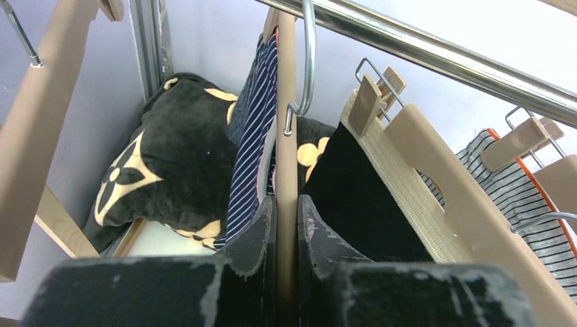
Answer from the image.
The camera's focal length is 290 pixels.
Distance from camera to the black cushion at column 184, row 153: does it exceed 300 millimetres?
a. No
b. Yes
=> b. Yes
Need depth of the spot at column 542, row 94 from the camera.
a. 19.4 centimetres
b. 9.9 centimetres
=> b. 9.9 centimetres
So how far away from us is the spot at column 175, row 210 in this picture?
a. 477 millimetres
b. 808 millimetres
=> a. 477 millimetres
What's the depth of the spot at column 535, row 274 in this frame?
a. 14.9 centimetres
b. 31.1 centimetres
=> a. 14.9 centimetres
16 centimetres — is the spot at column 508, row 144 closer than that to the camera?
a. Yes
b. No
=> b. No
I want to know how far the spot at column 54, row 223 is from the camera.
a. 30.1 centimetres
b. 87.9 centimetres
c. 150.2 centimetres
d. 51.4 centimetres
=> a. 30.1 centimetres
